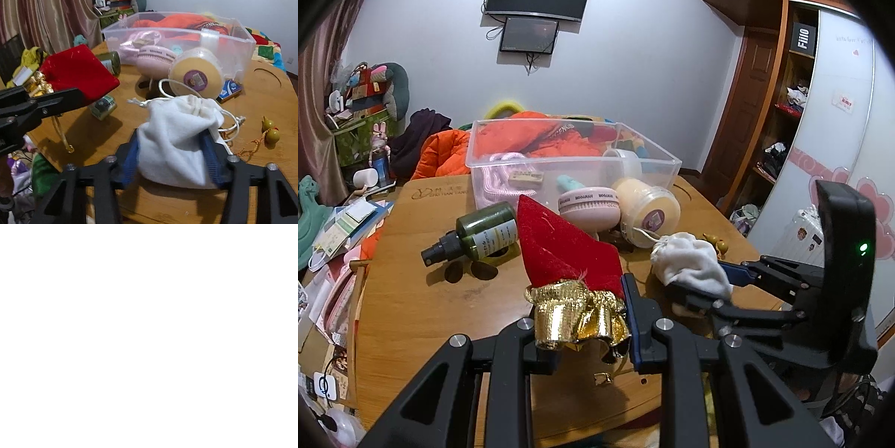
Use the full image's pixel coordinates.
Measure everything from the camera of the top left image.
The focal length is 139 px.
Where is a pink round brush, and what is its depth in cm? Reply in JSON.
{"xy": [154, 59], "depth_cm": 16.6}
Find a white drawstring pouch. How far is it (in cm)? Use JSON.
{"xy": [179, 140], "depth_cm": 9.6}
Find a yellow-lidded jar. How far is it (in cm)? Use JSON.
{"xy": [197, 75], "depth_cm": 15.2}
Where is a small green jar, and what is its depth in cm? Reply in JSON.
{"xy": [103, 107], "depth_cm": 16.5}
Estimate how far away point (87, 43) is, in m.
1.60
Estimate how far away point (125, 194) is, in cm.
10.0
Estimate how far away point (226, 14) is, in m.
1.41
